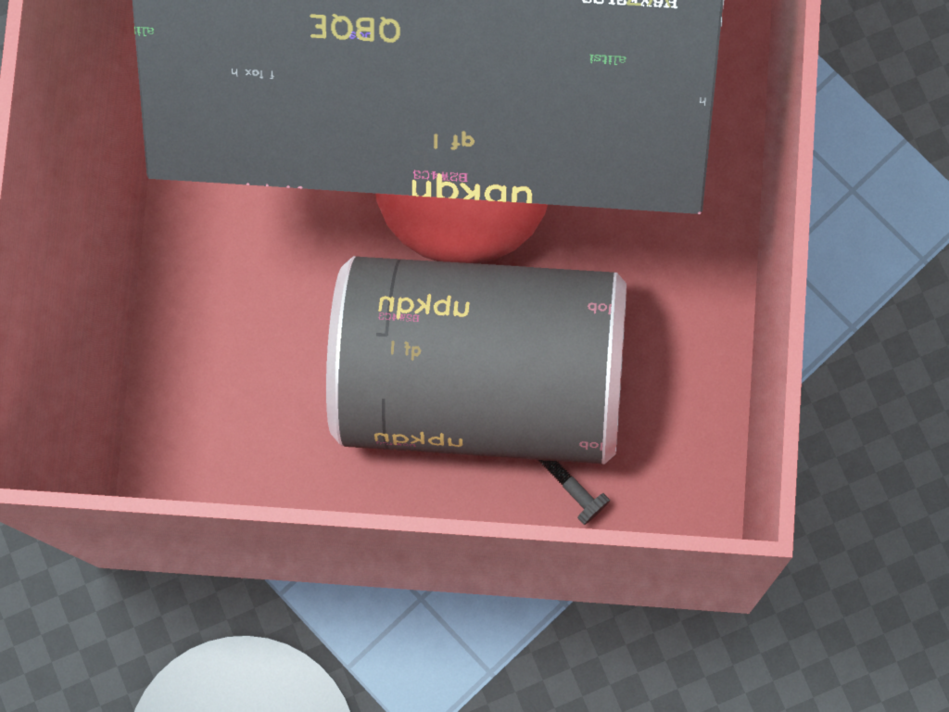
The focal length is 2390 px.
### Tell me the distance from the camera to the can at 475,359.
888 millimeters.

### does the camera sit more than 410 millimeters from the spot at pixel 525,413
Yes.

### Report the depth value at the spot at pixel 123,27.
920 millimeters.

